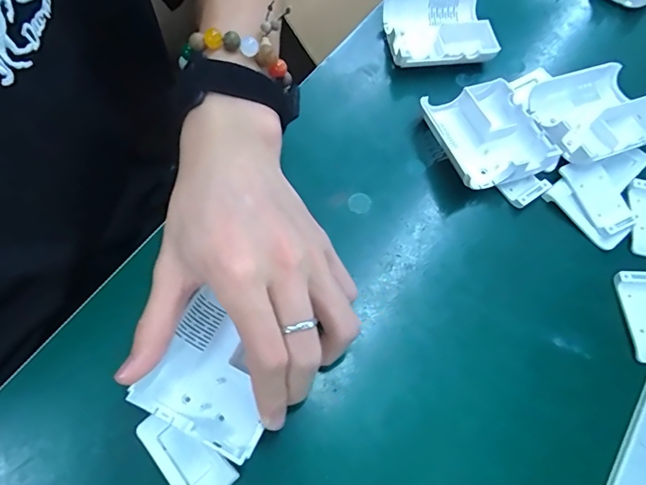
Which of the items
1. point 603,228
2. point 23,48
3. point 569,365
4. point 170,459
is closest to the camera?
point 23,48

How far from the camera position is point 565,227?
0.30m

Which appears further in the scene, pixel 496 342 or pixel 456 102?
pixel 456 102

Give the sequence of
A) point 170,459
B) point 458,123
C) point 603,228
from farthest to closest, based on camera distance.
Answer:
point 458,123 > point 603,228 > point 170,459

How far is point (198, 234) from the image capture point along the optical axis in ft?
0.66

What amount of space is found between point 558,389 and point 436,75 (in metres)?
0.24

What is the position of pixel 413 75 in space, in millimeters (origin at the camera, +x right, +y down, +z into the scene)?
(72, -133, 347)

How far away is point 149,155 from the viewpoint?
0.30m

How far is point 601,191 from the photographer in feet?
0.99

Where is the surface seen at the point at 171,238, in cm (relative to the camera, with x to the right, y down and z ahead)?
(-7.6, -0.2, 21.7)

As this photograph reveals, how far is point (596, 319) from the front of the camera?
0.27 metres

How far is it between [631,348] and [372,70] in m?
0.26

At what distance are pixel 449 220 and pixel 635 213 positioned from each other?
4.84 inches

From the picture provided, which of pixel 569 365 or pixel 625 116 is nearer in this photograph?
pixel 569 365

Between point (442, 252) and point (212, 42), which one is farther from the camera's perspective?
point (442, 252)

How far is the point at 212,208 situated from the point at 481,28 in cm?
28.4

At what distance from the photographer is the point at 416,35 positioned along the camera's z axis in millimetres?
358

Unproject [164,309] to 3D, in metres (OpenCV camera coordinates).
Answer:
(-0.080, 0.034, 0.218)

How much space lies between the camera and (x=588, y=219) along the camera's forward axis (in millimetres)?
298

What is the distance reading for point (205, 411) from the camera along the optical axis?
23.0 centimetres

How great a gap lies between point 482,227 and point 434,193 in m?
0.04

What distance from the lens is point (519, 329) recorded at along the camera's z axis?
26.6cm

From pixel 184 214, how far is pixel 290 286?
0.06 metres
